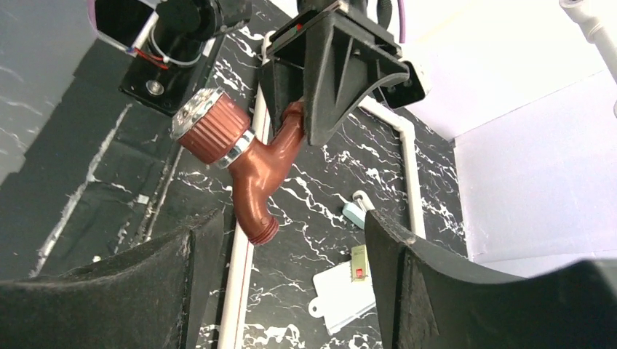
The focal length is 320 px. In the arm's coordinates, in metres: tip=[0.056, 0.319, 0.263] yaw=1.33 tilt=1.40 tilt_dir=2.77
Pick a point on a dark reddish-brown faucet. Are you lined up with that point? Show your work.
Dark reddish-brown faucet: at (212, 131)
Going straight down, the gripper lands at: (254, 233)
Gap right in the image ≈ -0.037 m
Gap up in the image ≈ 0.041 m
Image right, in the arm's axes = (cos(yaw), sin(yaw)) = (cos(1.33), sin(1.33)) = (0.238, 0.971)
Image up, in the arm's axes = (-sin(yaw), cos(yaw)) = (-0.971, 0.238)
Move = gap right × image right + gap up × image up = -0.037 × (0.238, 0.971) + 0.041 × (-0.971, 0.238) = (-0.049, -0.026) m
Goal = tip + move = (0.056, 0.319) + (-0.049, -0.026) = (0.007, 0.293) m
Distance to move = √((-0.049)² + (-0.026)²) = 0.055 m
Lined up (within 0.02 m)? 0.055 ≥ 0.02, so no
